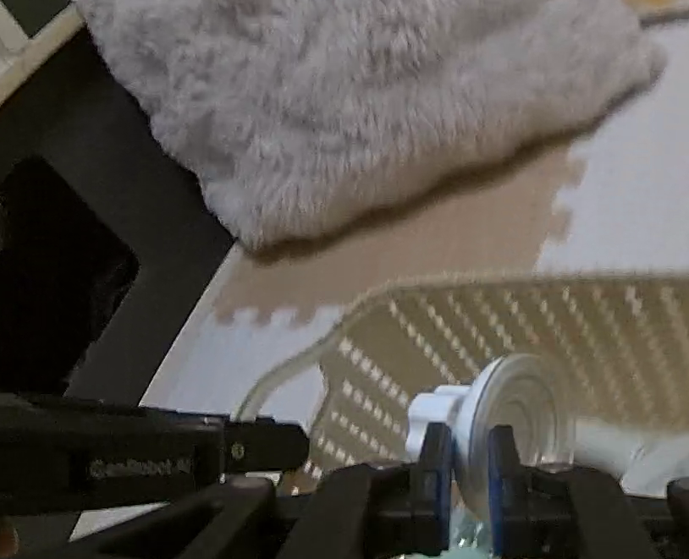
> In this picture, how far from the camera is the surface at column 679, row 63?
38.3 centimetres from the camera.
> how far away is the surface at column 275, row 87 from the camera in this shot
I'd say 39.6 centimetres.
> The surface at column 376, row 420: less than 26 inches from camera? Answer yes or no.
yes
